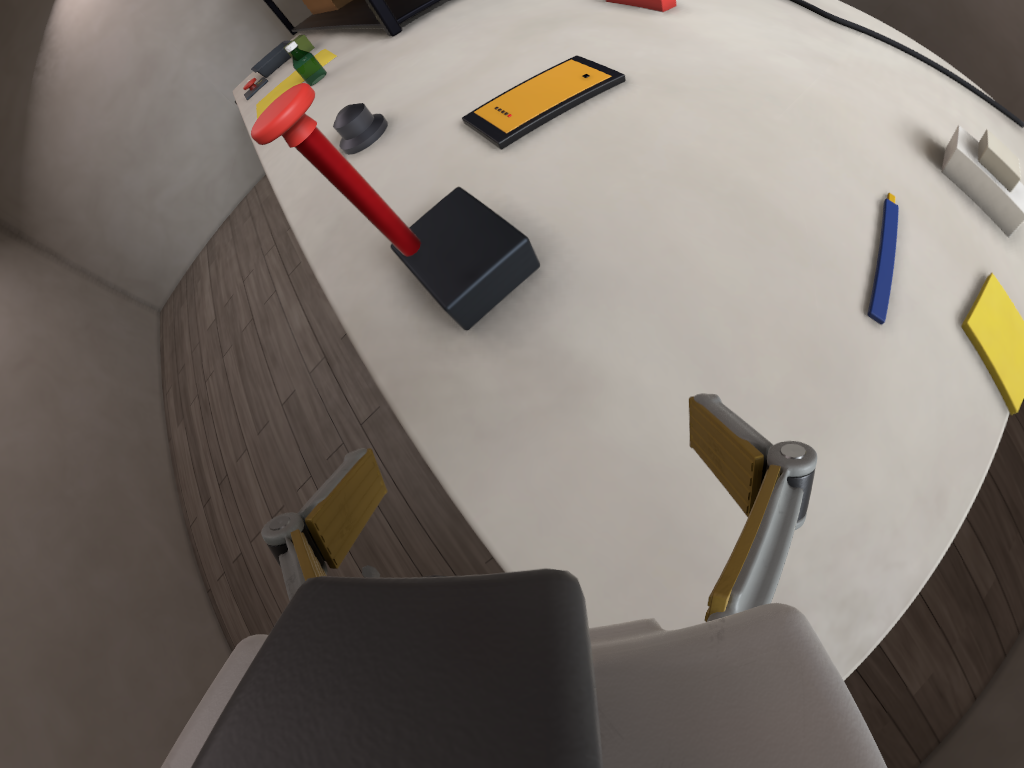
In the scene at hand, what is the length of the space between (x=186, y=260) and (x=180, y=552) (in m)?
2.232

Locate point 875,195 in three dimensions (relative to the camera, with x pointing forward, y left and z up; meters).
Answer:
(0.250, -0.382, 0.198)

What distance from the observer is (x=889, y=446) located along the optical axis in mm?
203

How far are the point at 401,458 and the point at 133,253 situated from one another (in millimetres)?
2858

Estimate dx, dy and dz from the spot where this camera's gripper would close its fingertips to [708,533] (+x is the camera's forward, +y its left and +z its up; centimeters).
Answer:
(6.7, -13.0, -7.6)

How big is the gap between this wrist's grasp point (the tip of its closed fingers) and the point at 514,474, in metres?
0.129

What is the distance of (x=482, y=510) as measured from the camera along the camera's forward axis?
0.292 meters

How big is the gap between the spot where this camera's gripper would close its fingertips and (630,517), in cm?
13.4

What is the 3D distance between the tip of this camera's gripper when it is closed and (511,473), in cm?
13.0

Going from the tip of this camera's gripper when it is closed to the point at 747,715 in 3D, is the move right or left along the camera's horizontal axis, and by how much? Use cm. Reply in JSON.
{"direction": "right", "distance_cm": 1.8}

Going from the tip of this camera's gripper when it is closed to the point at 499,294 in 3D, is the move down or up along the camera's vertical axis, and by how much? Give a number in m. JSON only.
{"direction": "up", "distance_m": 0.105}

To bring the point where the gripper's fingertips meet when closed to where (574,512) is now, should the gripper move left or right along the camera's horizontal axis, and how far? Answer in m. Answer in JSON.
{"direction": "right", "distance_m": 0.038}

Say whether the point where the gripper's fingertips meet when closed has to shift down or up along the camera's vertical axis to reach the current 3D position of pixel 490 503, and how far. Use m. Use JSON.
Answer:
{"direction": "down", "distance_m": 0.063}

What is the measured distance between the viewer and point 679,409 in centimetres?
26.9

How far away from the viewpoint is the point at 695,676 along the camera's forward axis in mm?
34

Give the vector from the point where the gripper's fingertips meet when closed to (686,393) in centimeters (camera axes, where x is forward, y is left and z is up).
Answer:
(10.0, -12.1, 2.2)

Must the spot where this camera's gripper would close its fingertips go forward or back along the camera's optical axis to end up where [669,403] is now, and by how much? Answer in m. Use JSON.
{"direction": "forward", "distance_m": 0.102}

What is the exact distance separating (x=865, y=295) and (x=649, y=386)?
0.736 feet

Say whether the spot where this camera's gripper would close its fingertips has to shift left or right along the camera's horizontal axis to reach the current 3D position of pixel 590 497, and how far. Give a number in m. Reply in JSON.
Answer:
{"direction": "right", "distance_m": 0.049}

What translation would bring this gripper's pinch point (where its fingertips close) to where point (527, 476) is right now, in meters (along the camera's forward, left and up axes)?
(0.119, -0.004, -0.041)
